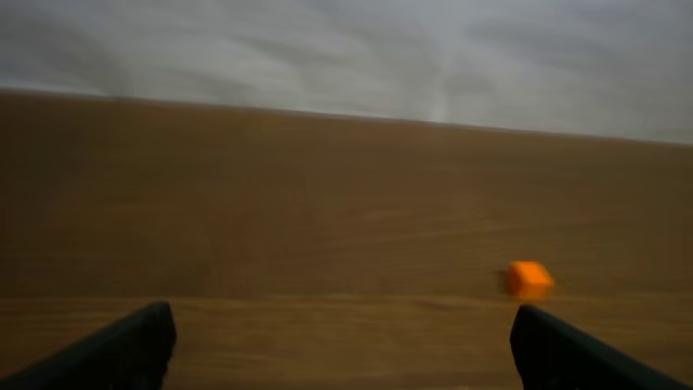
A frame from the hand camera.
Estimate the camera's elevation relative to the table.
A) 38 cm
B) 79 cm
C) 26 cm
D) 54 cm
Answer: C
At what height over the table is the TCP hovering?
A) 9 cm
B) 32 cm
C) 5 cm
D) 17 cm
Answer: D
